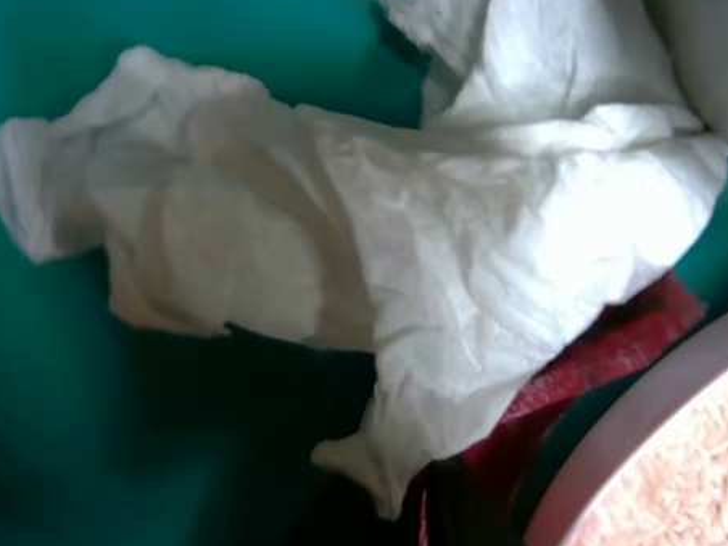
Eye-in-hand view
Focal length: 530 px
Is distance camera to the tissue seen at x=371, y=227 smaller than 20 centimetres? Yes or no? yes
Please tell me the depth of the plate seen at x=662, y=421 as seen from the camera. around 8.9 centimetres
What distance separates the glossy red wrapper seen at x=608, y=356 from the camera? around 9.3 centimetres
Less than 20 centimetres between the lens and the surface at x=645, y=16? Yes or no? yes
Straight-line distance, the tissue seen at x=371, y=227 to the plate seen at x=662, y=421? around 6.3 centimetres
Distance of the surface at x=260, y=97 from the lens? around 8.3 centimetres
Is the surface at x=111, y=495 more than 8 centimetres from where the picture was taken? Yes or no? yes
